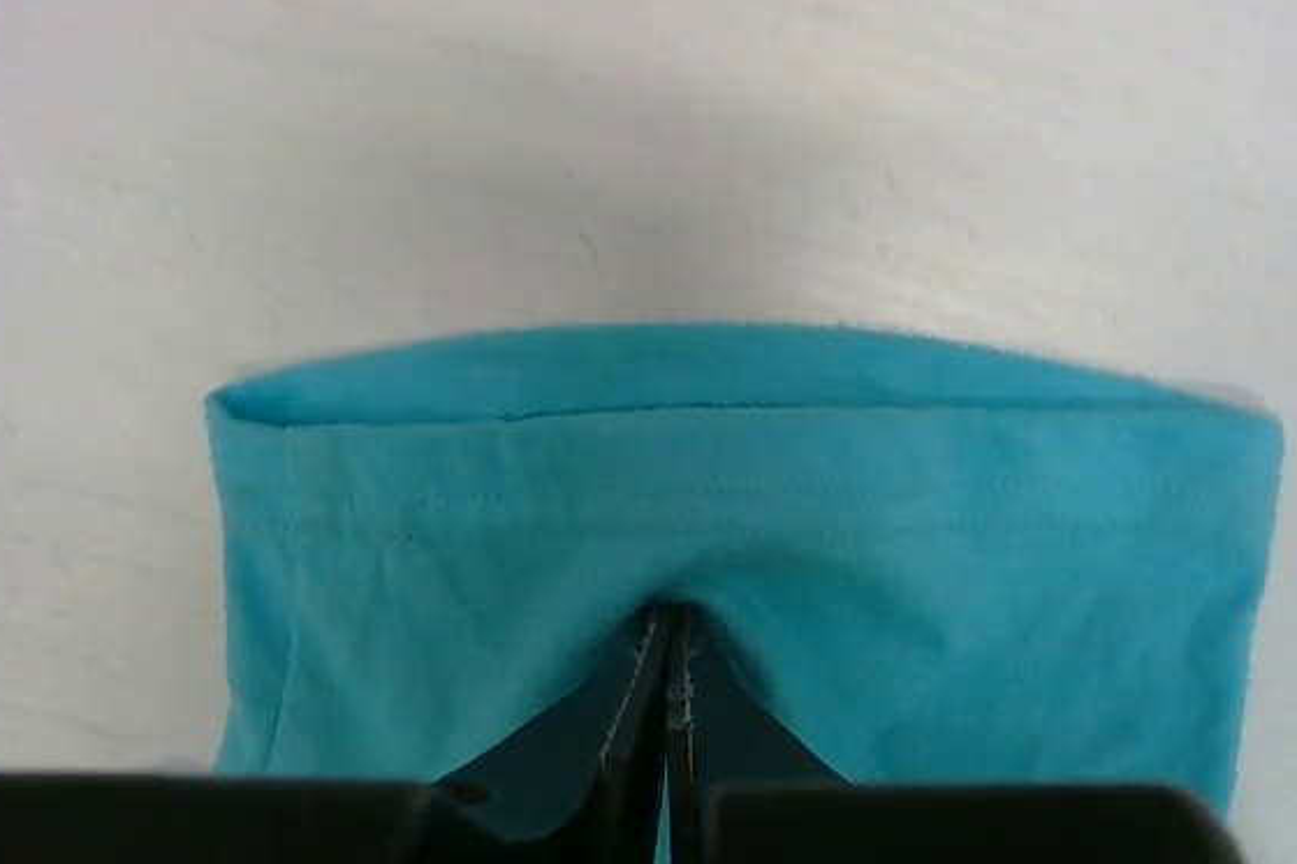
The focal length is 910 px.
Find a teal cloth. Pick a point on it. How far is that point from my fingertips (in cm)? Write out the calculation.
Where the fingertips would meet: pixel (670, 627), depth ~ 14.9 cm
Teal cloth: pixel (978, 564), depth ~ 14.6 cm
Ahead = object depth - fingertip depth = 14.6 - 14.9 = -0.3 cm
Right of the fingertips ~ 5.0 cm
Down from the fingertips ~ -1.0 cm
Distance = sqrt(ahead**2 + right**2 + down**2) = sqrt((-0.3)**2 + 5.0**2 + (-1.0)**2) = 5.1 cm
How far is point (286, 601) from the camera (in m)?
0.147
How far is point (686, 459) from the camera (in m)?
0.142
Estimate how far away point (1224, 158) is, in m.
0.134
